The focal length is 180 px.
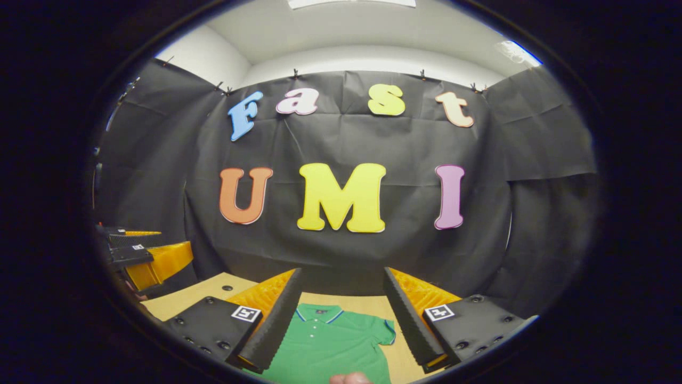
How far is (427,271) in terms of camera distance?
0.621 metres

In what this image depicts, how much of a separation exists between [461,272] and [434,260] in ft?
0.681

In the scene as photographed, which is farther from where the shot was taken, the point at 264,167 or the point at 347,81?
the point at 347,81

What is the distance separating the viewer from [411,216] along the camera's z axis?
645 millimetres

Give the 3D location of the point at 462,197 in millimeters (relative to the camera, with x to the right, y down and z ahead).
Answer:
(548, 5, 639)

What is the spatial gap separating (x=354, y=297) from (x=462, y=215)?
0.636 meters

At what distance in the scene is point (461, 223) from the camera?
626 mm

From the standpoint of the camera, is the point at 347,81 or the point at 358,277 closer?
the point at 358,277

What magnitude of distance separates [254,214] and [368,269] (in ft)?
1.810

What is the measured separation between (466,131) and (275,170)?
1024 mm

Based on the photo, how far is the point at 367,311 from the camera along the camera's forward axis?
50.9 centimetres

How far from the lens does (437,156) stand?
2.236 ft

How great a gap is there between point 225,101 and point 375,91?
3.021 feet

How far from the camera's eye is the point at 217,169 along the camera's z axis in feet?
2.252

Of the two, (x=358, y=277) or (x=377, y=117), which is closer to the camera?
(x=358, y=277)

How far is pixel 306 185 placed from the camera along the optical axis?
0.689 metres

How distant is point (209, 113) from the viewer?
2.094ft

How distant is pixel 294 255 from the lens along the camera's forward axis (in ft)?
2.127

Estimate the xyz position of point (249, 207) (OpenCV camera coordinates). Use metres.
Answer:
(-0.409, 0.054, 0.680)

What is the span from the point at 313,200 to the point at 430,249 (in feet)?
1.802

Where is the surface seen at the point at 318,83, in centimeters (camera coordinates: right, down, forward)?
(-13.5, -75.5, 79.2)
